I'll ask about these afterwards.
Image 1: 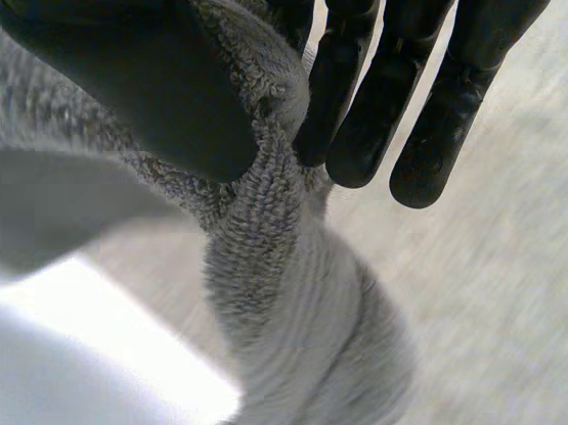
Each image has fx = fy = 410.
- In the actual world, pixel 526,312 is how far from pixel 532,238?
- 97mm
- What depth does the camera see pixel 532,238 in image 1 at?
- 513mm
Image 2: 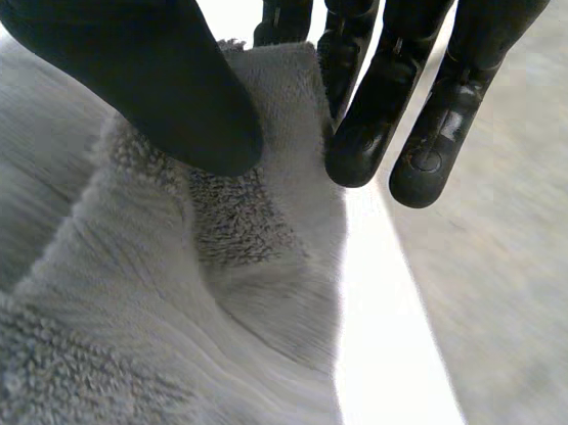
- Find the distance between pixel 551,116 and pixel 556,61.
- 111mm
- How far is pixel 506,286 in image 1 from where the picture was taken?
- 528mm
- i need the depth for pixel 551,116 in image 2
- 617mm
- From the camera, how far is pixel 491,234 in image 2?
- 605mm
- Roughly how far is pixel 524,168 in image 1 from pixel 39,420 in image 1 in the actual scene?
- 655mm
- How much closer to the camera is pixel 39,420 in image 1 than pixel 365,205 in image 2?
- 198mm
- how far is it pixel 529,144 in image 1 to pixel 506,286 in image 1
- 189mm
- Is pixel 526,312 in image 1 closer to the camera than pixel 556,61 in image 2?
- Yep
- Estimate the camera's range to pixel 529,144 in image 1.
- 510mm
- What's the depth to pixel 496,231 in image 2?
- 602mm
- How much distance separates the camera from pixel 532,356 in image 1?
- 516mm
